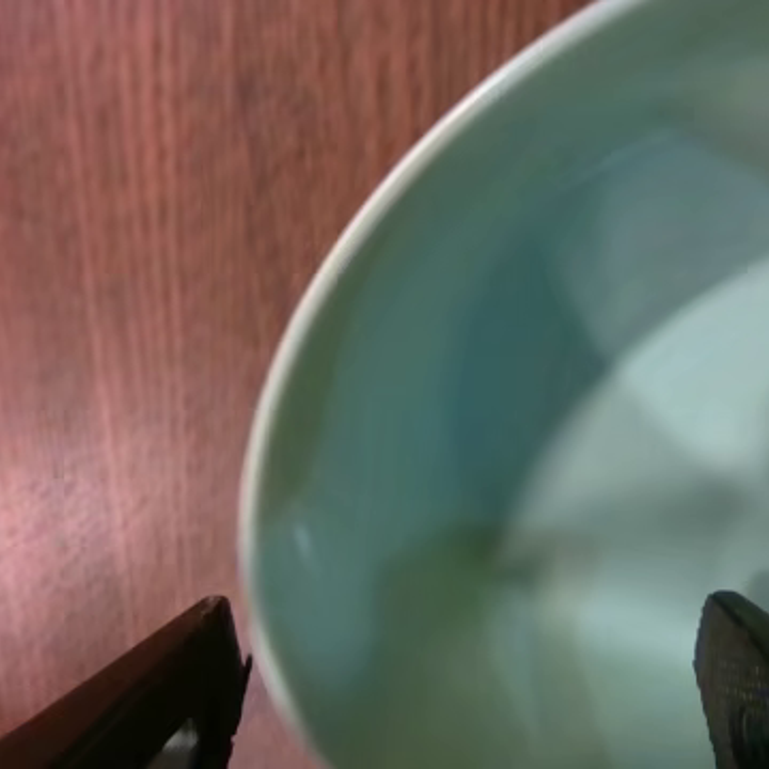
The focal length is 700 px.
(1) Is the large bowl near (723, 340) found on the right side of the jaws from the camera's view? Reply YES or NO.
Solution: YES
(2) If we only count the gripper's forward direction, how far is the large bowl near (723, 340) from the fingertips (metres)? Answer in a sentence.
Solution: The forward distance from the fingertips along the gripper's pointing direction to the large bowl near (723, 340) is 0.025 metres.
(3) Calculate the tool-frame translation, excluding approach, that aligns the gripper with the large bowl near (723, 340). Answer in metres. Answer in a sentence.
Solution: It's 0.037 metres right and 0.033 metres up in the gripper's frame.
